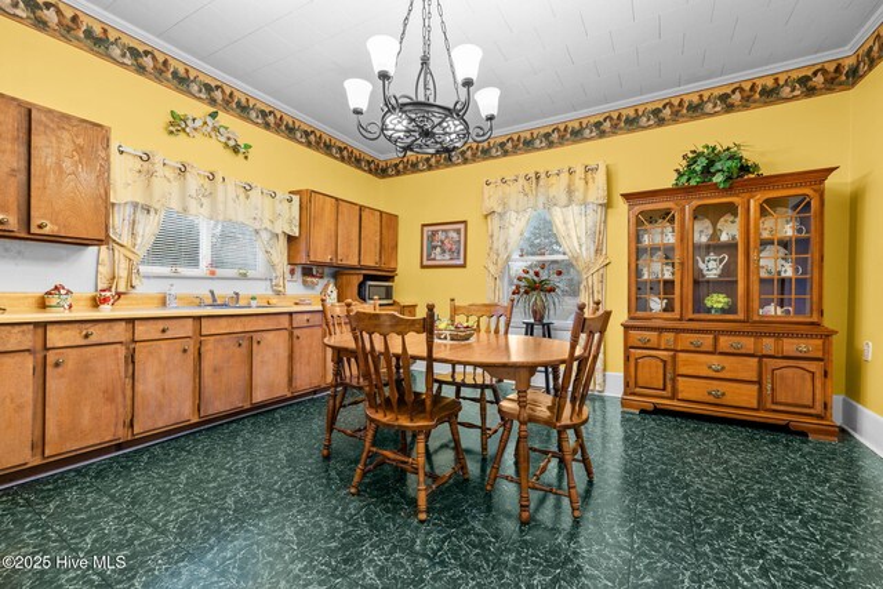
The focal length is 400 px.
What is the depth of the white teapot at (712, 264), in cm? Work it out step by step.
Edge pixels: (694, 258), (729, 258)
True size ≈ 30.7 cm
Size in the image = 729 - 694 = 35 px
Distance = focal length * true size / size in the image = 400 * 30.7 / 35 = 350.9 cm
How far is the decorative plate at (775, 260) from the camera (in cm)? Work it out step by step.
Edge pixels: (759, 260), (791, 260)
True size ≈ 27.0 cm
Size in the image = 791 - 759 = 32 px
Distance = focal length * true size / size in the image = 400 * 27.0 / 32 = 337.5 cm
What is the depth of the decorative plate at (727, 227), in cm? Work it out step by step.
Edge pixels: (728, 213), (728, 241)
True size ≈ 24.7 cm
Size in the image = 241 - 213 = 28 px
Distance = focal length * true size / size in the image = 400 * 24.7 / 28 = 352.9 cm
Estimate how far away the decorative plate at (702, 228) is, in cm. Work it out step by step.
Edge pixels: (702, 216), (702, 243)
True size ≈ 24.1 cm
Size in the image = 243 - 216 = 27 px
Distance = focal length * true size / size in the image = 400 * 24.1 / 27 = 357.0 cm
